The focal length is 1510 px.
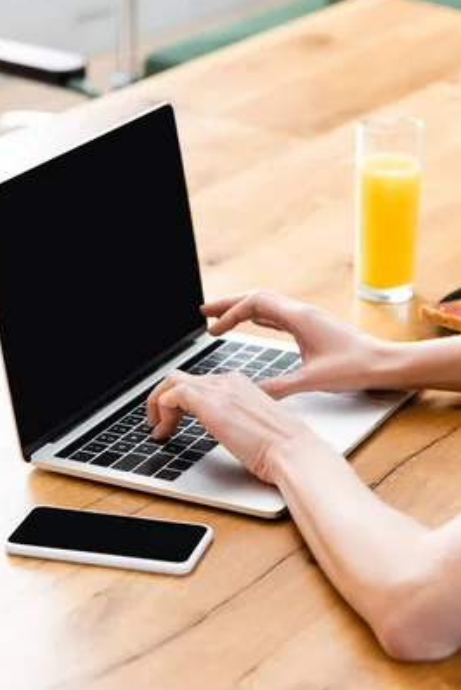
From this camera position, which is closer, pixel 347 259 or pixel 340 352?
pixel 340 352

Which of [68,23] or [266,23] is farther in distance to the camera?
[68,23]

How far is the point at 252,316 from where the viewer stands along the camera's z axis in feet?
5.00

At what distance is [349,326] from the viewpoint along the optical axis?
1.48 m

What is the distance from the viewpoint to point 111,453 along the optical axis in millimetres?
1319

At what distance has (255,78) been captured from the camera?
2.40 metres

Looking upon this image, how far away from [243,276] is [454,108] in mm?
708

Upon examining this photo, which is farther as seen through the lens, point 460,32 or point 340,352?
point 460,32

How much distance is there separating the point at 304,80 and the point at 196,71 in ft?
0.56

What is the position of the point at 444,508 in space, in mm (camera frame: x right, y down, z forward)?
(178, 136, 1248)

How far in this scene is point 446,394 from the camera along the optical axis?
58.0 inches

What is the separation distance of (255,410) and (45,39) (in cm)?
407

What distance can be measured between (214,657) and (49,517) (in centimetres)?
23

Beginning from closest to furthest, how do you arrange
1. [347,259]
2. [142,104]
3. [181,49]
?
1. [347,259]
2. [142,104]
3. [181,49]

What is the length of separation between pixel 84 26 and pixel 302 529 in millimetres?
4344

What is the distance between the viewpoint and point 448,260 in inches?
70.5

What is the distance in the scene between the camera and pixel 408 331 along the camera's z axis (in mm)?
1611

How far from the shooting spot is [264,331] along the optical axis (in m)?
1.59

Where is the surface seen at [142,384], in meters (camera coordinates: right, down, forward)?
(-0.08, 0.04, 1.45)

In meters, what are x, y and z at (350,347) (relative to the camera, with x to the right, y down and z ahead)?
(0.12, 0.00, 1.45)

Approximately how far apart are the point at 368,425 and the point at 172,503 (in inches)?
8.8

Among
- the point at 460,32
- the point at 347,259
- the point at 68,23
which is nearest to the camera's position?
the point at 347,259

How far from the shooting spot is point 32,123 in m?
2.21
